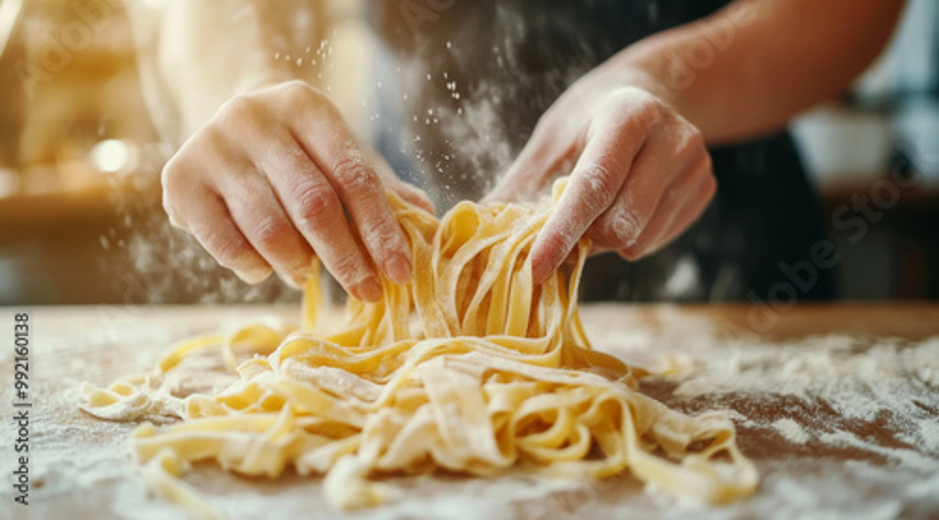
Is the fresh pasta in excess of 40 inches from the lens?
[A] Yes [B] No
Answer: [B]
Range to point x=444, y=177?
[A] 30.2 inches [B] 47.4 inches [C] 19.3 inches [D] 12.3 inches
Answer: [C]
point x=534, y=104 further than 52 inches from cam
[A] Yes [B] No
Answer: [B]
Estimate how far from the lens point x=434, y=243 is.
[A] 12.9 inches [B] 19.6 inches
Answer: [B]
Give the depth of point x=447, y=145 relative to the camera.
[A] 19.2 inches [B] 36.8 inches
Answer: [A]
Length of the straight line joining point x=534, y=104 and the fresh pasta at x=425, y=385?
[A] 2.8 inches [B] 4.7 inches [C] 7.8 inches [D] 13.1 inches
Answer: [C]
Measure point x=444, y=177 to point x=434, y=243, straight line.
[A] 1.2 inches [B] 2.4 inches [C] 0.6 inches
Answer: [A]
